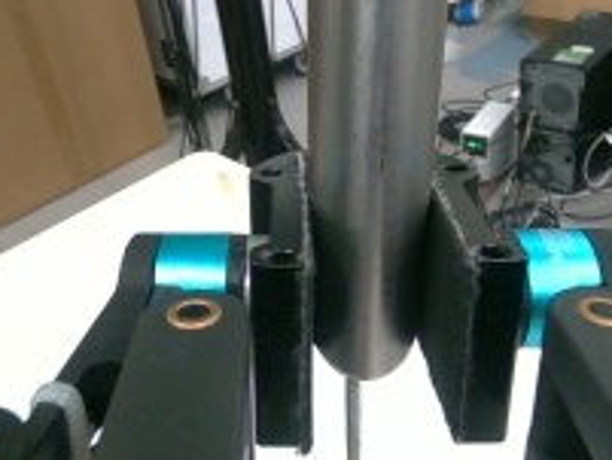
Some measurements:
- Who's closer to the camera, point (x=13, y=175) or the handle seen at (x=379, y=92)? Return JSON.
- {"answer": "handle seen at (x=379, y=92)"}
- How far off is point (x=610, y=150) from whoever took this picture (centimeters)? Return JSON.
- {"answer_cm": 171.4}
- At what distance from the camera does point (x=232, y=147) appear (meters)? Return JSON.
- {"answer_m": 1.625}
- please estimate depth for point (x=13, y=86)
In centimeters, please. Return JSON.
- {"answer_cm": 182.1}
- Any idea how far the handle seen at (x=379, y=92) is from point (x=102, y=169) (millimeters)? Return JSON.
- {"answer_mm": 2154}
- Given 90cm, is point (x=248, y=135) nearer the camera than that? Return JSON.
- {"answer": false}
